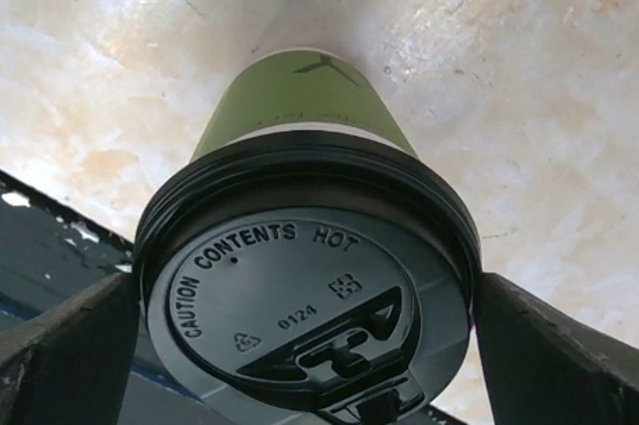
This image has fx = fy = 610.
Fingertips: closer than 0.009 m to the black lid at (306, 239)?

No

